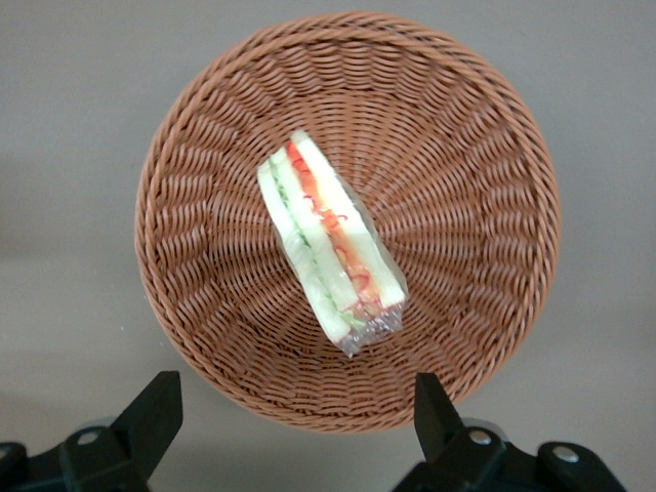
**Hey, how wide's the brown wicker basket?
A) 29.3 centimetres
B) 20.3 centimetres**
A) 29.3 centimetres

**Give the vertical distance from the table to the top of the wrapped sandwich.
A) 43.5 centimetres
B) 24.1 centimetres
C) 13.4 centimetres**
C) 13.4 centimetres

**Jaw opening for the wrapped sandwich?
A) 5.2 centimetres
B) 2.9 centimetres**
A) 5.2 centimetres

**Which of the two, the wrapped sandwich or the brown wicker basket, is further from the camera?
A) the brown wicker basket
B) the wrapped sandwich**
A) the brown wicker basket

